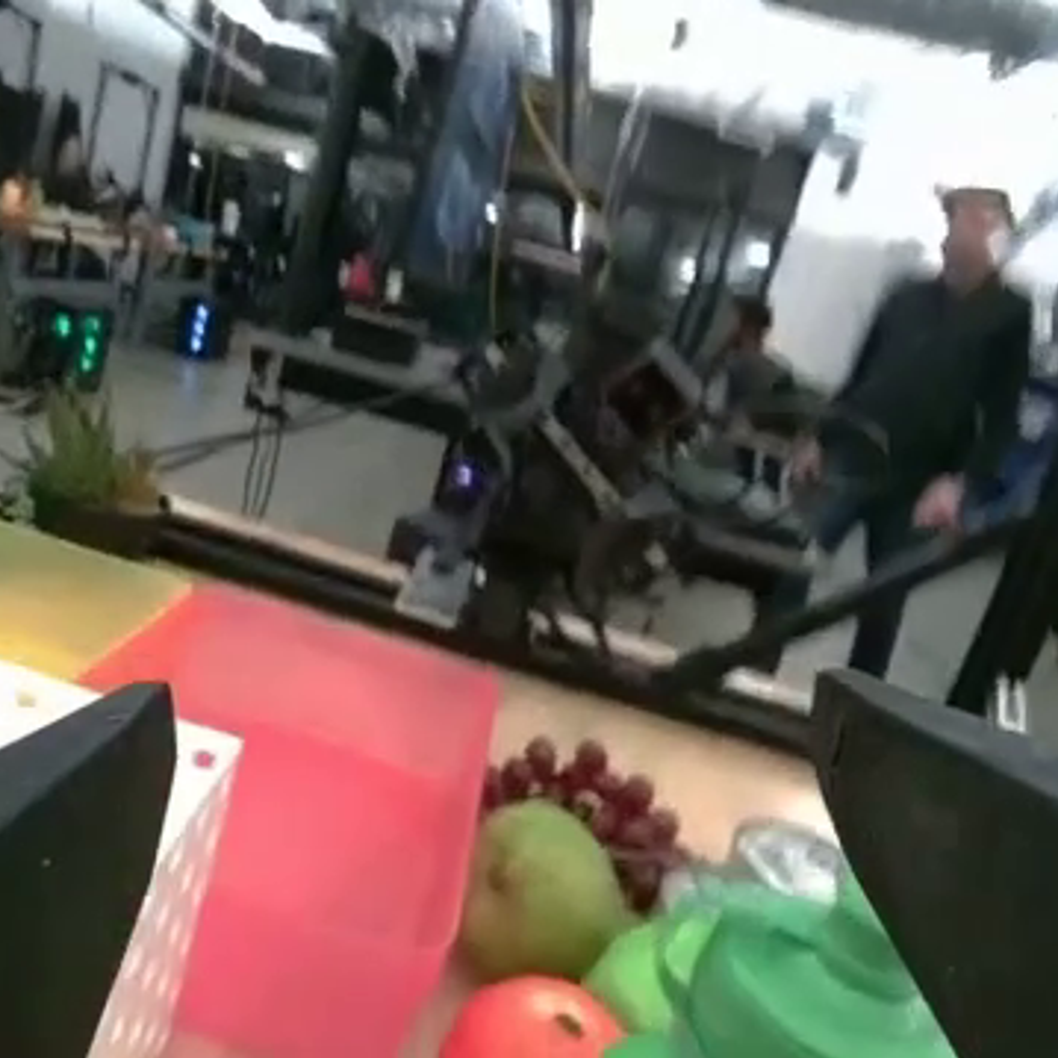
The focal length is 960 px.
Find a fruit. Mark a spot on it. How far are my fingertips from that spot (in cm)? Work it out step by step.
Where the fingertips would meet: at (488, 707), depth: about 11.0 cm
Fruit: at (531, 1018), depth: about 29.8 cm
Forward = object depth - fingertip depth = 29.8 - 11.0 = 18.8 cm
Right of the fingertips: about 3.1 cm
Down from the fingertips: about 13.1 cm
Distance = sqrt(forward^2 + right^2 + down^2) = sqrt(18.8^2 + 3.1^2 + 13.1^2) = 23.1 cm
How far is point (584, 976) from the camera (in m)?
0.354
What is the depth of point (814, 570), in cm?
114.2
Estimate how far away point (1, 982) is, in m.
0.070
